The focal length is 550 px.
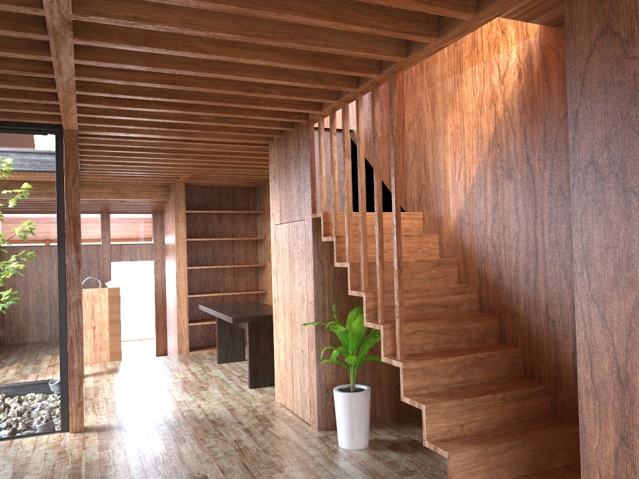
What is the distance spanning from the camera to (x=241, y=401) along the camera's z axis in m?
4.91

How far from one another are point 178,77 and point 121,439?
2.58 metres

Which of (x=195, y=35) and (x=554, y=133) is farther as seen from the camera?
(x=554, y=133)

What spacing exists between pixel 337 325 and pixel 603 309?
194cm

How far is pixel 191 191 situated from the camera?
7.84 meters

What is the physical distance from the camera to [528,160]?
321 centimetres

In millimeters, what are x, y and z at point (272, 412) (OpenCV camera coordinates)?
(-462, 1399, 4553)

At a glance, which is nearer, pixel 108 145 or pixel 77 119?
pixel 77 119

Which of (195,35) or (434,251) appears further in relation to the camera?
(434,251)

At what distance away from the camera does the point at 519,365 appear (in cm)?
326

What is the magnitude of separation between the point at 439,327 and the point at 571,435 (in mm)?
883

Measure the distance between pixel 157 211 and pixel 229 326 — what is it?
381cm

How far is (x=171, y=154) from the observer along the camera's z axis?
17.5ft

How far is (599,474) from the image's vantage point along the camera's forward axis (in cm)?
182

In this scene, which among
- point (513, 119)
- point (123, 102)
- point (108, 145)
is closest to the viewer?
point (513, 119)

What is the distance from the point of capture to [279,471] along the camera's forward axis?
10.9 ft

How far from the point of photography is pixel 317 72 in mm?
3254

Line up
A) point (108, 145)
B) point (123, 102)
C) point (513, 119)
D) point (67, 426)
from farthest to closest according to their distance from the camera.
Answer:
point (108, 145), point (67, 426), point (123, 102), point (513, 119)

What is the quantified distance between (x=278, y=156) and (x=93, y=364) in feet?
13.0

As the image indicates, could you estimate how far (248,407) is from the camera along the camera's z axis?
186 inches

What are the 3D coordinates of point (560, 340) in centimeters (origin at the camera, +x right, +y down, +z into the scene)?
(127, 54, 302)

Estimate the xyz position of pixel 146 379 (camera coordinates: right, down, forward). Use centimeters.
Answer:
(-194, 147, 592)

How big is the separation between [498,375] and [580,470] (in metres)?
0.63
